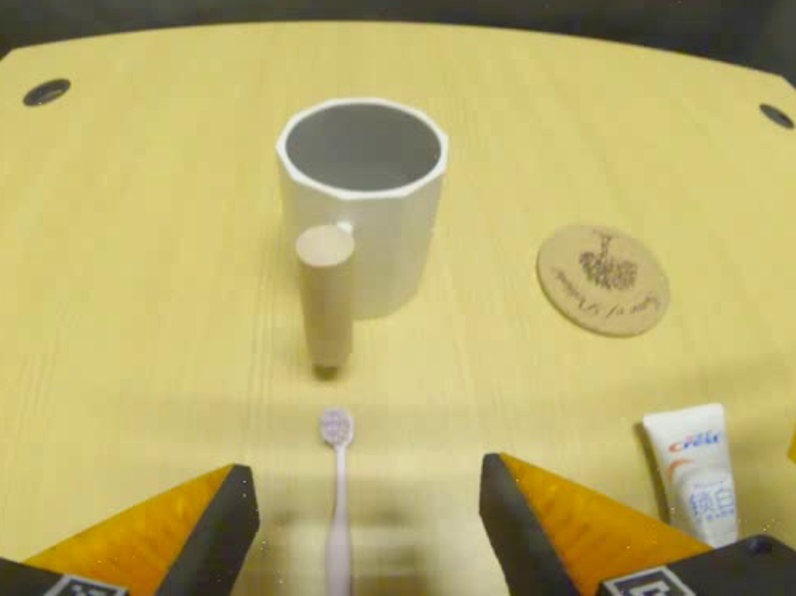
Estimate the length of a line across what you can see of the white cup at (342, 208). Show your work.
True size ≈ 6.6 cm
Edges: (290, 208), (437, 208)
Size in the image = 437 - 290 = 147 px
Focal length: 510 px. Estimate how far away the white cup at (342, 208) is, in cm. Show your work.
Depth = focal length · true size / size in the image = 510 · 6.6 / 147 = 22.9 cm
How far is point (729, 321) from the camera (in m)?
0.274
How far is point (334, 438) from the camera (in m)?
0.227
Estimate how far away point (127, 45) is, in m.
0.553
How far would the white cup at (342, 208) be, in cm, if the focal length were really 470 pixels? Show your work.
Depth = focal length · true size / size in the image = 470 · 6.6 / 147 = 21.1 cm
